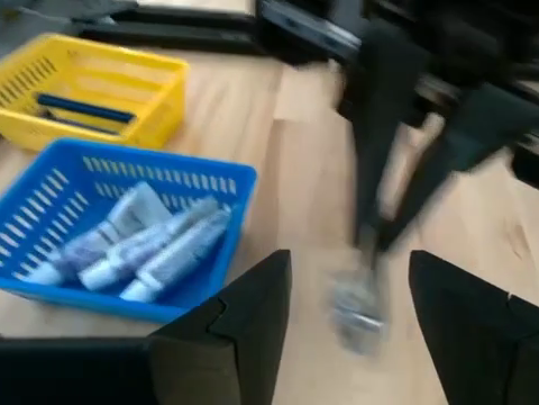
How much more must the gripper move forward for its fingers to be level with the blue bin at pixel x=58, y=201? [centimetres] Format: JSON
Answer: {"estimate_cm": 15.1}
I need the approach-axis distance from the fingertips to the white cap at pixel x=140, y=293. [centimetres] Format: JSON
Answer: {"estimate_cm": 10.3}
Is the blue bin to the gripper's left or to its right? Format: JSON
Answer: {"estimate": "left"}
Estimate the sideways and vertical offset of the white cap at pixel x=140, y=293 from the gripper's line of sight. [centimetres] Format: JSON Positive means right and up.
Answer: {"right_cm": -12.6, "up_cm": -7.7}
